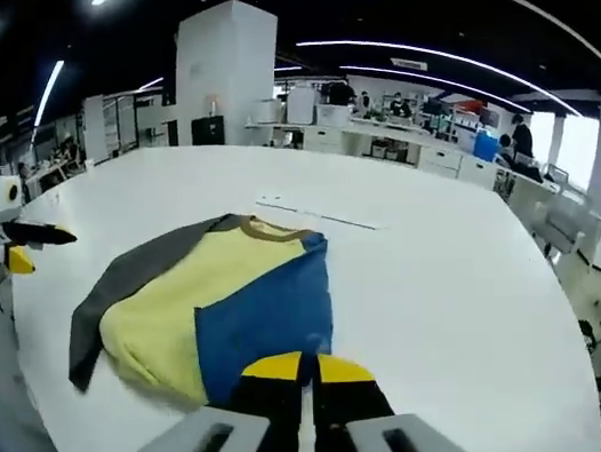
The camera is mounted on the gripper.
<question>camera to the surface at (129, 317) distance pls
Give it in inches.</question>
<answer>About 7.5 in.</answer>
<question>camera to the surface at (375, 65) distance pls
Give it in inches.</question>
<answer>Estimated at 200.8 in.</answer>
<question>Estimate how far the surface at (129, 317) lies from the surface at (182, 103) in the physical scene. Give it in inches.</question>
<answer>roughly 133.2 in</answer>
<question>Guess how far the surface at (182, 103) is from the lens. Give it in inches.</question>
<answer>Roughly 106.1 in from the viewpoint.</answer>
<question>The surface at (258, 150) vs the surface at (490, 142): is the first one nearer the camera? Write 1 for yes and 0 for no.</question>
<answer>1</answer>
